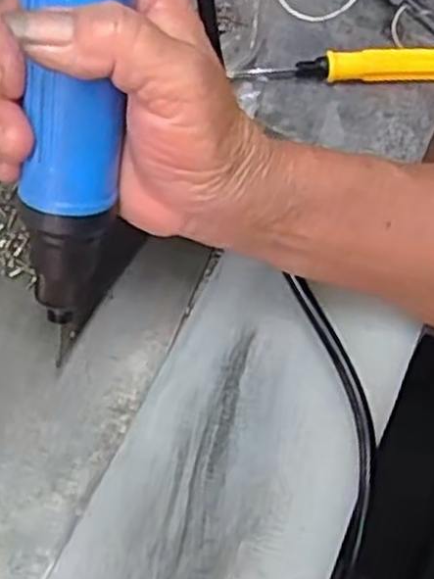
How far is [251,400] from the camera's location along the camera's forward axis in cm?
32.2

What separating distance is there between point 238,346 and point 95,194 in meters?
0.099

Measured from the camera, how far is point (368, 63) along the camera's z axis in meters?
0.377

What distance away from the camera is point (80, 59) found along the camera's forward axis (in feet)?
0.720

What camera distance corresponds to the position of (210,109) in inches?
9.33

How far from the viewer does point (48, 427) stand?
31.8cm

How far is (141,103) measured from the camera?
9.23 inches

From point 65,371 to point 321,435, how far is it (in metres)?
0.108

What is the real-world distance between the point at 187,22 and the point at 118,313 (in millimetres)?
134

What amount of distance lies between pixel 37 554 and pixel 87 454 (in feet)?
0.131

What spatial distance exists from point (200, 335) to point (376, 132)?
0.457ft

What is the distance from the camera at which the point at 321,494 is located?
0.308 metres

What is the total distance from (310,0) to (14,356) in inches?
9.38

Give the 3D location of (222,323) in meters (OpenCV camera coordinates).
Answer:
(0.003, 0.014, 0.331)

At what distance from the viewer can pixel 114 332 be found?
0.332 metres

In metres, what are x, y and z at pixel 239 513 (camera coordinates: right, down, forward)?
(0.009, 0.085, 0.305)

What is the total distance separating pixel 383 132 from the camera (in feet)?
1.244

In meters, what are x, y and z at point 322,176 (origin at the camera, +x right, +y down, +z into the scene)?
(0.039, -0.041, 0.278)
